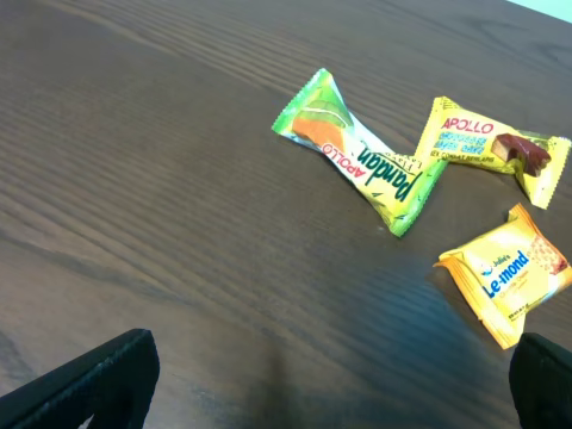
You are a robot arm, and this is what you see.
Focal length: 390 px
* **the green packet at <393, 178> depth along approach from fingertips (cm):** 15.5
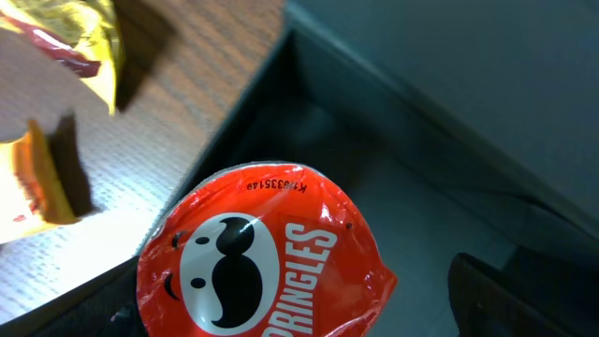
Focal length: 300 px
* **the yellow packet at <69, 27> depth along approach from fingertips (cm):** 8.6
